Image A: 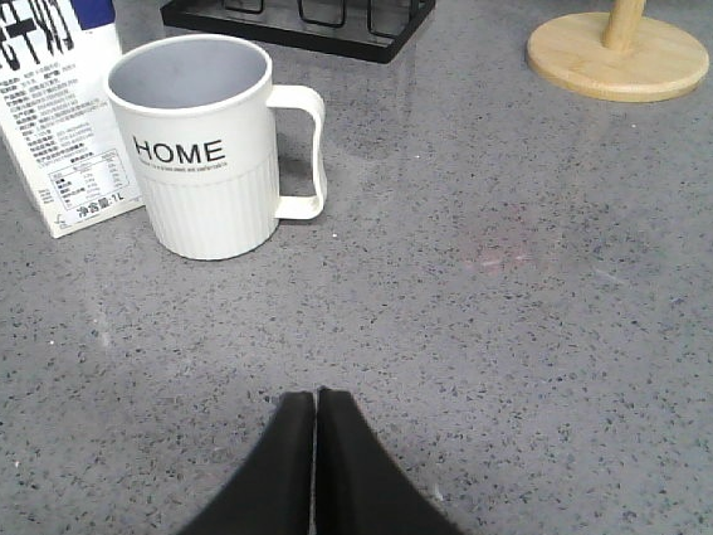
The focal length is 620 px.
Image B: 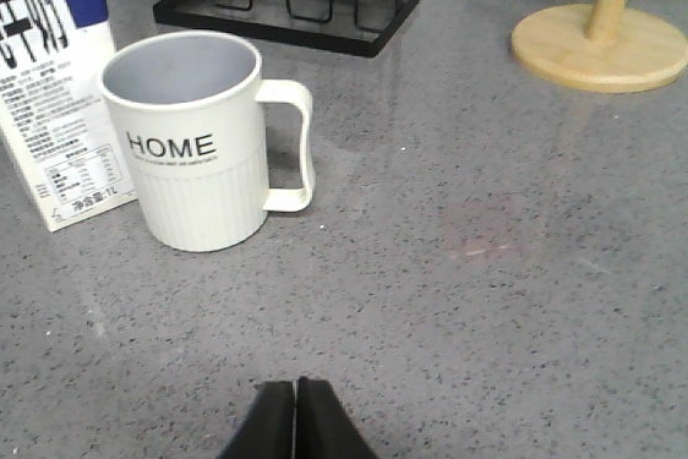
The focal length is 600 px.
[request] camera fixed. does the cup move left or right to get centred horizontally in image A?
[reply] Right
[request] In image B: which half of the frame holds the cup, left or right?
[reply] Left
